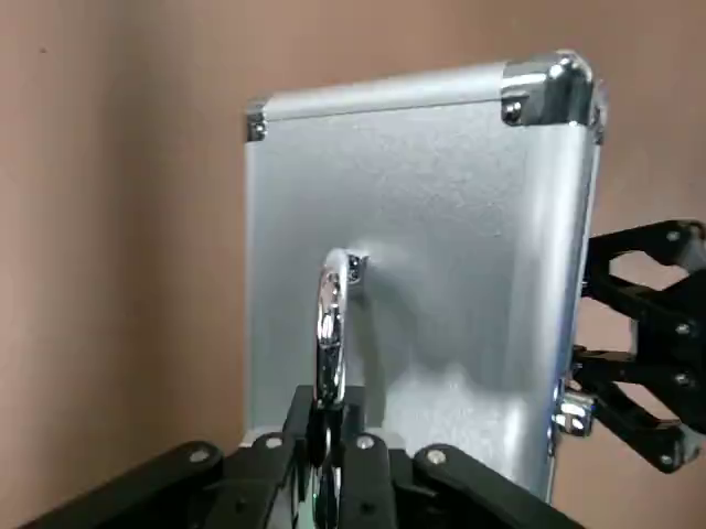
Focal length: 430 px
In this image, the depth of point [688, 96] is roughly 38 cm.
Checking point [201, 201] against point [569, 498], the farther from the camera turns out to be point [569, 498].
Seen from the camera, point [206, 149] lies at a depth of 36 cm.
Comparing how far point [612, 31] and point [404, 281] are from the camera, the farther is point [612, 31].
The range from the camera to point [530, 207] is 14 cm.
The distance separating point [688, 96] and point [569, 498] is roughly 40 cm.
